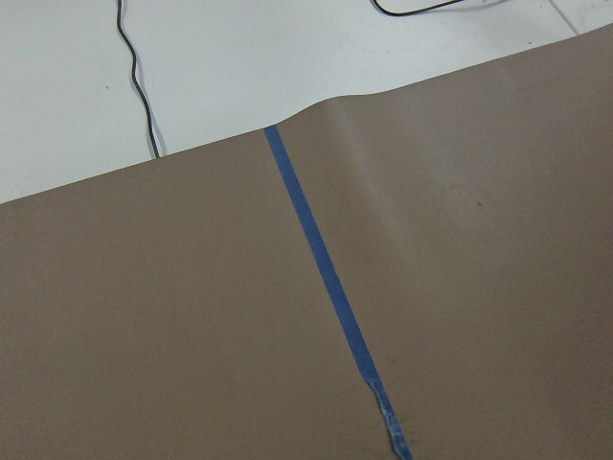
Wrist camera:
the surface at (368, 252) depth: 30.6 centimetres
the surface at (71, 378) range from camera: 27.4 centimetres
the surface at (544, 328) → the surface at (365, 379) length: 12.1 centimetres
